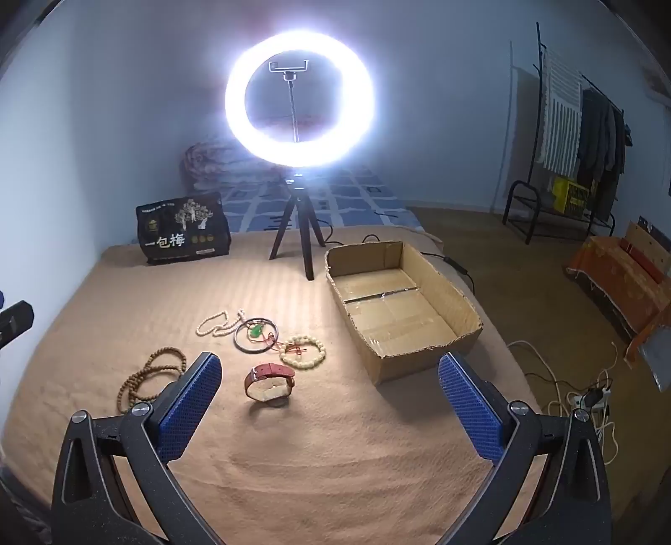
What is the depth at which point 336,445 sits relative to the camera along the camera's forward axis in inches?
9.58

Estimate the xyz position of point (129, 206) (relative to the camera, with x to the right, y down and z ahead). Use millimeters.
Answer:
(-726, -261, 700)

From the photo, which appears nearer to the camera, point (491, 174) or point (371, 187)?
point (371, 187)

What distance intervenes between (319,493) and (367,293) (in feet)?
1.081

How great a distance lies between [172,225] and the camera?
20.49 inches

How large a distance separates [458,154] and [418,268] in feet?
5.316

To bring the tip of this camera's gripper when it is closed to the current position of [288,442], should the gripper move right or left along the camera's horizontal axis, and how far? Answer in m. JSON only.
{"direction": "left", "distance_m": 0.048}

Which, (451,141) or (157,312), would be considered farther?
(451,141)

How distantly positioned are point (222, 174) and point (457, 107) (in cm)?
160.2

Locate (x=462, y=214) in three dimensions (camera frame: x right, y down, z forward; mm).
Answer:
(1007, -494, 1743)

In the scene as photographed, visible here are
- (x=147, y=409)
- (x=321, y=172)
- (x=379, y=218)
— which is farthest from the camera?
(x=321, y=172)

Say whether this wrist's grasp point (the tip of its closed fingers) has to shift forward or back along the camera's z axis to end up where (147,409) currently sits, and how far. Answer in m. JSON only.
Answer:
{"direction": "back", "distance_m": 0.069}

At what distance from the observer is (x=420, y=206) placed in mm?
1810

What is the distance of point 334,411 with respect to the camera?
279mm

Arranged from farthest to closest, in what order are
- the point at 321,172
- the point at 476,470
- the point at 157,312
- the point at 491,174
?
the point at 491,174 → the point at 321,172 → the point at 157,312 → the point at 476,470

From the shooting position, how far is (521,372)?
0.307 meters

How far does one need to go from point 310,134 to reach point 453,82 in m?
1.643

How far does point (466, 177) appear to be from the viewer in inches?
65.62

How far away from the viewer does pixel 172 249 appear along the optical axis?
53.6 centimetres

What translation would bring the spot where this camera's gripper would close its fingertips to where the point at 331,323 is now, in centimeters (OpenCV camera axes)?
(0.1, 3.3, 27.4)

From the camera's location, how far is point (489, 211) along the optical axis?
1.820 m

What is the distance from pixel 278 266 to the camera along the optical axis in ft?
1.776

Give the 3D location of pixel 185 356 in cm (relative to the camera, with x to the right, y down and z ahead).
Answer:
(-21.8, 11.7, 33.1)

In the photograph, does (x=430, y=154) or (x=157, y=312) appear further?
(x=430, y=154)

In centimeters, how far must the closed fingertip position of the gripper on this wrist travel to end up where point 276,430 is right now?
19.8

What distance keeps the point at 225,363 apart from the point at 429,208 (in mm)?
1831

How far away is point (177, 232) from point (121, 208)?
0.404 meters
